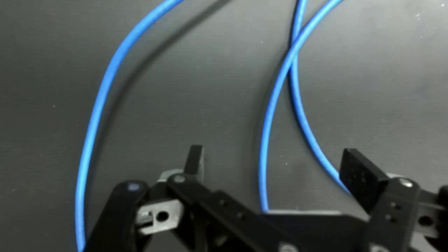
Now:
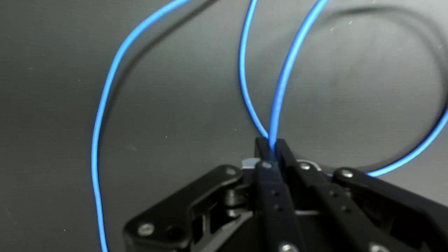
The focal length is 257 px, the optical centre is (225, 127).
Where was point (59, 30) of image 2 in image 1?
[21, 33]
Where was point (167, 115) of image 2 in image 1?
[187, 149]
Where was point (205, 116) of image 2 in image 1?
[243, 147]
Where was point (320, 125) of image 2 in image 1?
[405, 149]
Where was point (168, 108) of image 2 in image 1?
[189, 139]
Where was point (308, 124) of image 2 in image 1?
[388, 149]
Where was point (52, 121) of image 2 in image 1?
[15, 169]
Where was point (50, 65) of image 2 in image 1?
[9, 86]
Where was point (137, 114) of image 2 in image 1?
[142, 150]
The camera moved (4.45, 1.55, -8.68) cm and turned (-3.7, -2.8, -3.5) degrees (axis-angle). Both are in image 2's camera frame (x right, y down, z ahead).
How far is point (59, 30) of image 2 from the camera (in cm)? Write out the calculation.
Same point in image 1: (21, 33)
Lens distortion: small
With the camera's turn undone = (21, 33) rotated by (3.7, 2.8, 3.5) degrees = (42, 6)
Disparity in y = 6 − 30 = -24 px
Pixels from centre = 6 − 127 = -121 px
Depth = (focal length × move down − pixels from centre × move ahead) ÷ disparity = (257 × 1.55 − (-121) × (-8.68)) ÷ (-24) = (398.35 − 1050.28) ÷ (-24) = -651.93 ÷ (-24) = 27.2 cm
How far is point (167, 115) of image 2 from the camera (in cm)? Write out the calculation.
Same point in image 1: (187, 149)
Lens distortion: small
With the camera's turn undone = (187, 149) rotated by (3.7, 2.8, 3.5) degrees = (199, 130)
Disparity in x = 199 − 167 = 32 px
Pixels from centre = 199 − 225 = -26 px
Depth = (focal length × move right − pixels from centre × move ahead) ÷ disparity = (257 × 4.45 − (-26) × (-8.68)) ÷ 32 = (1143.65 − 225.68) ÷ 32 = 917.97 ÷ 32 = 28.7 cm
